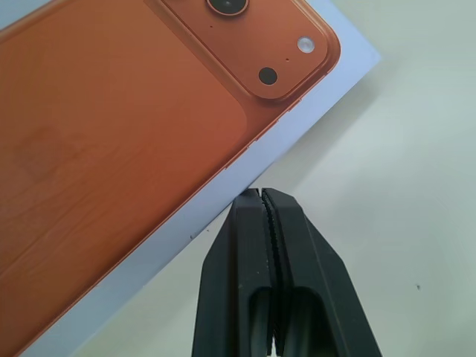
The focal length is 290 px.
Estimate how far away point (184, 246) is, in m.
0.093
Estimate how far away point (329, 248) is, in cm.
6.9
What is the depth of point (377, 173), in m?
0.136
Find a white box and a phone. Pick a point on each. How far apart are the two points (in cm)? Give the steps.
White box: pixel (78, 325), depth ~ 8.4 cm
Phone: pixel (132, 98), depth ~ 9.5 cm
Gap in the image plane ~ 6.9 cm
Depth gap = 9.5 - 8.4 = 1.1 cm
Distance = sqrt(gap in the image plane**2 + depth gap**2) = sqrt(6.9**2 + 1.1**2) = 7.0 cm
